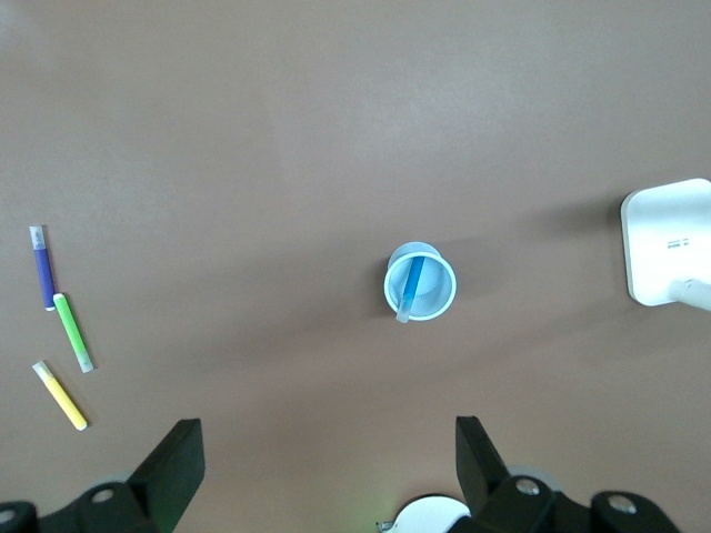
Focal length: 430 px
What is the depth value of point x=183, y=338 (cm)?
67.5 centimetres.
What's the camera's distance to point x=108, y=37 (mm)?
582 millimetres.
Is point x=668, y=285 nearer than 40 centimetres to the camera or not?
No.
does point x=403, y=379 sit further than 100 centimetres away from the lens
No.
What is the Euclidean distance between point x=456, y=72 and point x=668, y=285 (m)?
0.424 metres.
